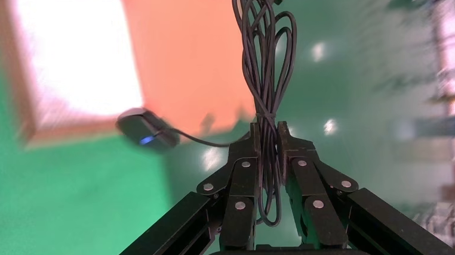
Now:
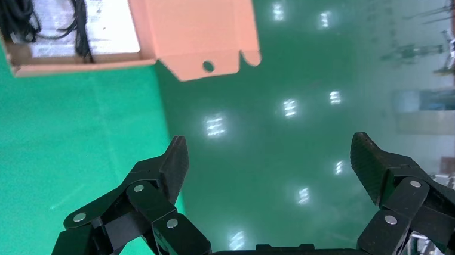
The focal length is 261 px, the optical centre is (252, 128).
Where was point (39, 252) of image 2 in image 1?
out of view
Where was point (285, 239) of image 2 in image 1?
out of view
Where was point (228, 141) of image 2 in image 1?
hidden
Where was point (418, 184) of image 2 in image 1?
on the gripper
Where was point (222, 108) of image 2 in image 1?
hidden
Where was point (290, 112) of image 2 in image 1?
hidden
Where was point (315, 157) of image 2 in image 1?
hidden
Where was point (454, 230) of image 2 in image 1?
on the gripper
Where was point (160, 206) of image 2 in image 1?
on the gripper
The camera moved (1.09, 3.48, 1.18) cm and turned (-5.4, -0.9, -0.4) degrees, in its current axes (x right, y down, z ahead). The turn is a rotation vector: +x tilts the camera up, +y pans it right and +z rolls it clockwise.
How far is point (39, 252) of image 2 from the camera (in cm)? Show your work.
In image 1: out of view, so can't triangulate
Depth by eye ≈ 35.1 cm
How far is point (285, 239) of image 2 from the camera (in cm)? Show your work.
In image 1: out of view, so can't triangulate
Depth by eye ≈ 73.9 cm
